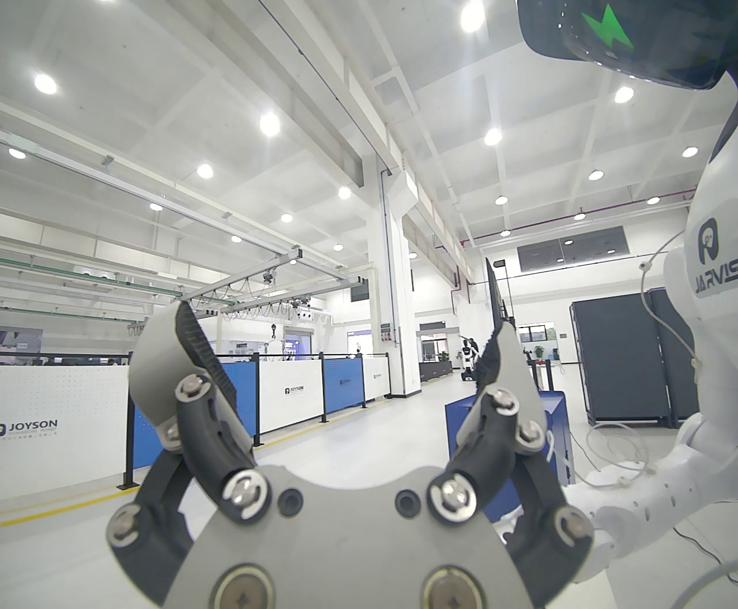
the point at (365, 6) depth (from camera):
3.59 meters.
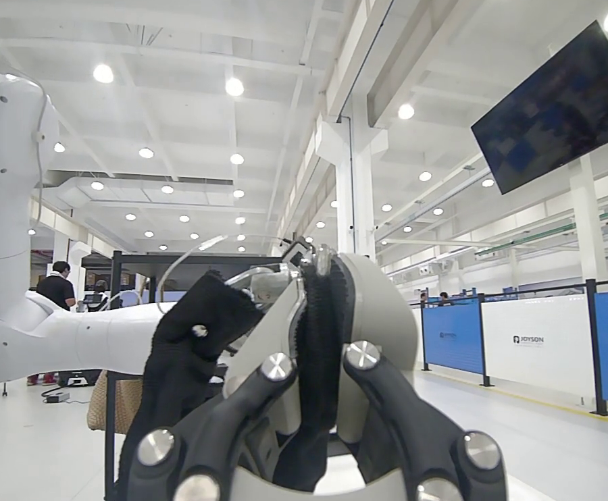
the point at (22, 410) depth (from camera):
2.98 meters.
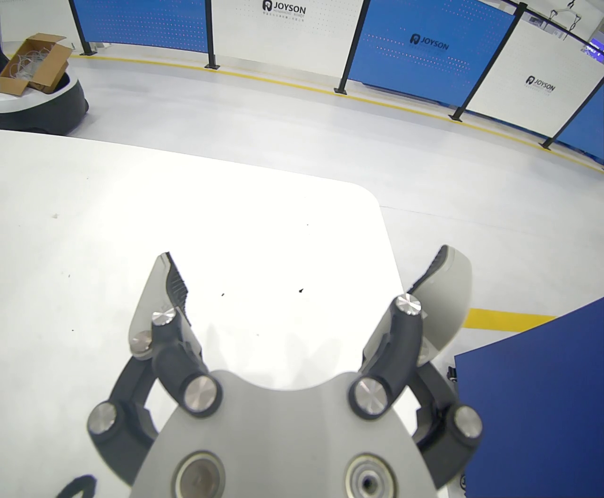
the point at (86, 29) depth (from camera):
2.17 meters.
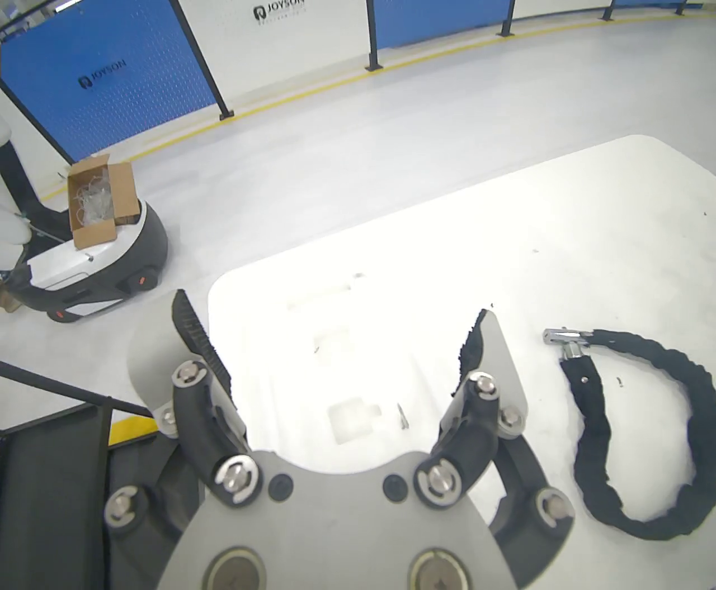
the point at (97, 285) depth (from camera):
1.22 meters.
